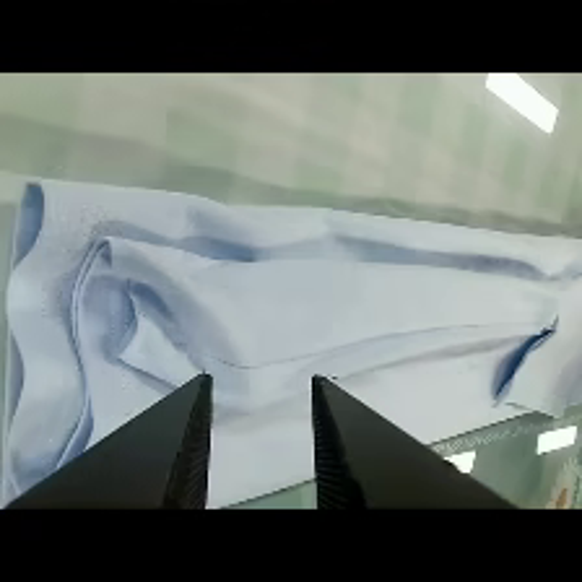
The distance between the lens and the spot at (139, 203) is 243 millimeters.
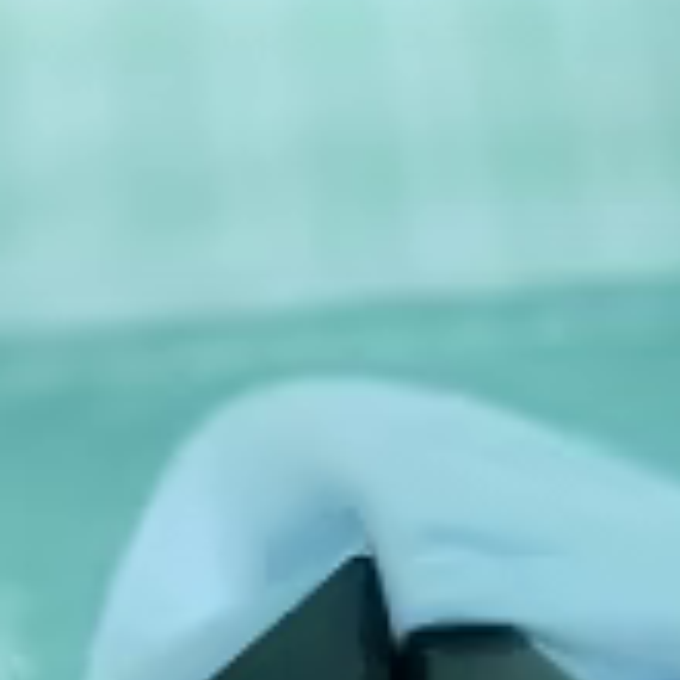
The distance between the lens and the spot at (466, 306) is 589 millimeters.
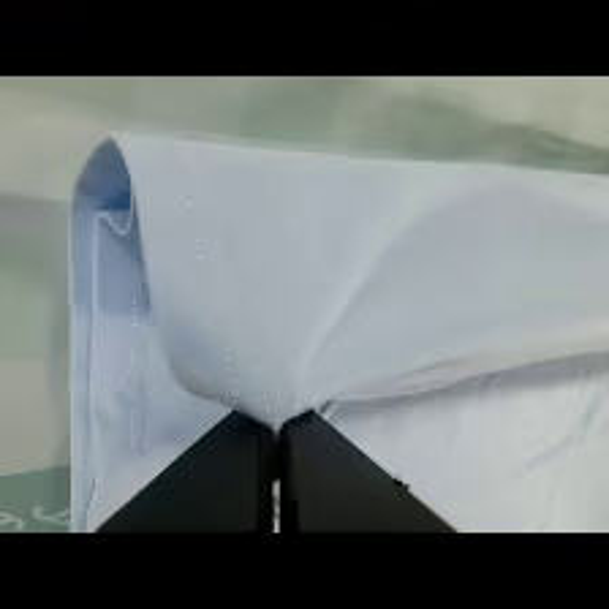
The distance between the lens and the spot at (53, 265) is 197 millimeters.
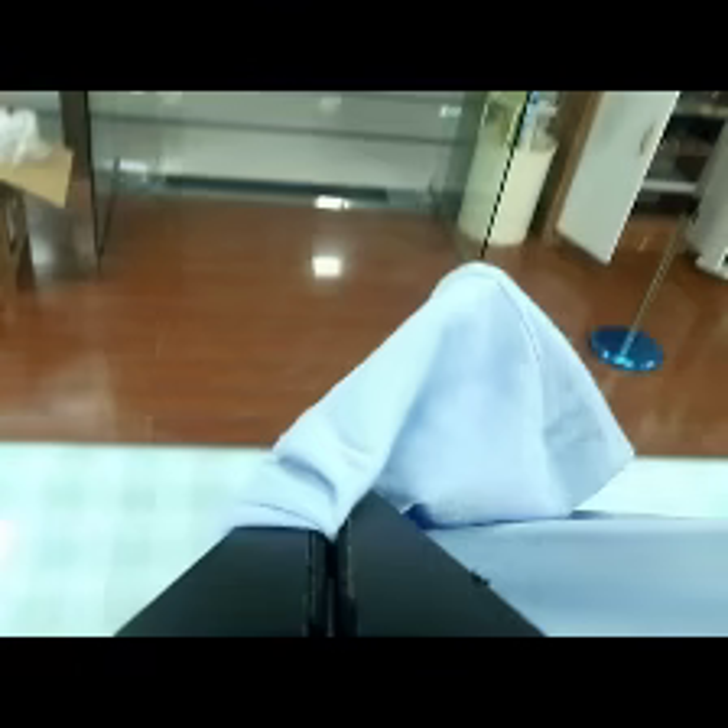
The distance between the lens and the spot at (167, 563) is 800 millimeters.
